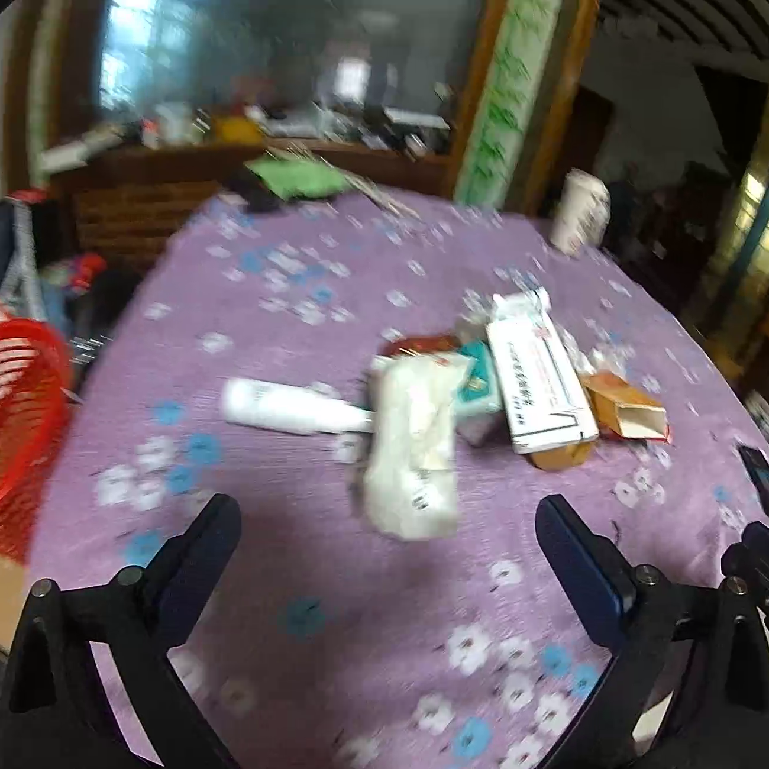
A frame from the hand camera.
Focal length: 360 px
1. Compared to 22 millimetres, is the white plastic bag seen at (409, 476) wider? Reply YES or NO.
YES.
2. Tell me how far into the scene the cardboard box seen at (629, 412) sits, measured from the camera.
223 millimetres.
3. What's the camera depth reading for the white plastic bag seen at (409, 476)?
175 millimetres.
